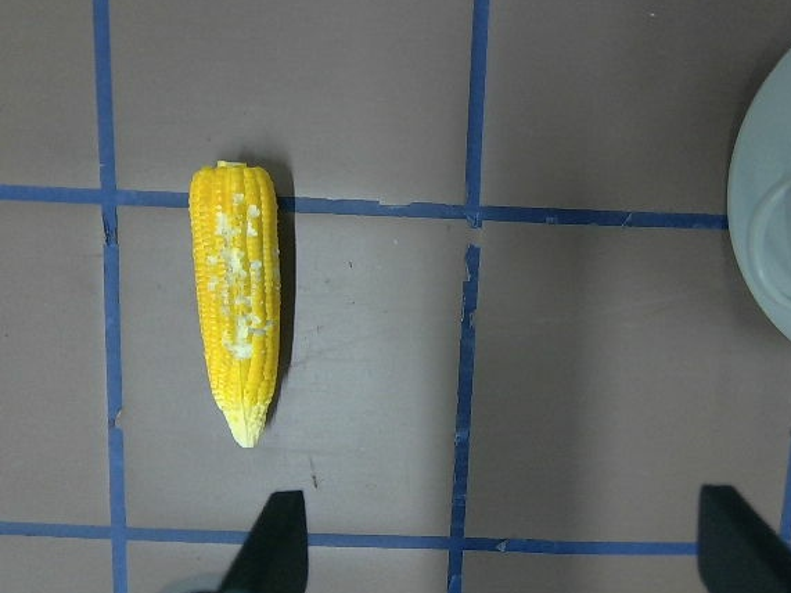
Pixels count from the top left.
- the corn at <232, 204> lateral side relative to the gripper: left
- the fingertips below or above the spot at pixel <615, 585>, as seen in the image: above
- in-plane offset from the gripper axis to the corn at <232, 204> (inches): 5.5 left, 2.9 up
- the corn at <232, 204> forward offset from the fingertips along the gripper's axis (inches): 8.8
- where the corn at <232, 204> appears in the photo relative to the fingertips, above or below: above
